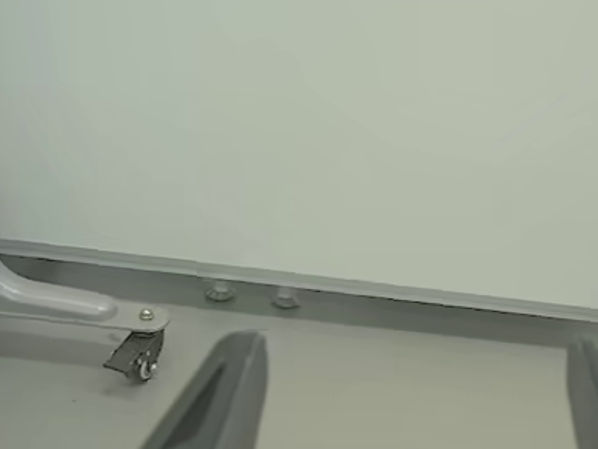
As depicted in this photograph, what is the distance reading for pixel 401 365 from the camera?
926 mm

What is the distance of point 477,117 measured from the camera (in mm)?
845

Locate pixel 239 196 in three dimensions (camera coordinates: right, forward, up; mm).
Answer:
(-68, 908, 32)

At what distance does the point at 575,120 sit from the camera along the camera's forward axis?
0.83m

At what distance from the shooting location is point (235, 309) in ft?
3.30

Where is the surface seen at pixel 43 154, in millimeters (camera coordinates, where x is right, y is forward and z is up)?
(-285, 906, 76)

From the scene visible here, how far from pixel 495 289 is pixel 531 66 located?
0.913 ft

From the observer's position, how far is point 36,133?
895 millimetres

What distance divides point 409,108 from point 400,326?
0.31 metres

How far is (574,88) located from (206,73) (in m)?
0.40

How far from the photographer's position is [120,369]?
2.703ft

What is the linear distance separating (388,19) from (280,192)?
0.23 meters

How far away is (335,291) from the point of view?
0.96 meters

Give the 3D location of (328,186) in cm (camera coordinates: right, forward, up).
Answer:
(3.6, 89.4, 4.3)

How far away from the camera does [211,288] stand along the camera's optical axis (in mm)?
1012

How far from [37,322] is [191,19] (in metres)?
0.38

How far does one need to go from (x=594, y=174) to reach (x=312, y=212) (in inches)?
13.14

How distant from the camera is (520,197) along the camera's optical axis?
880mm
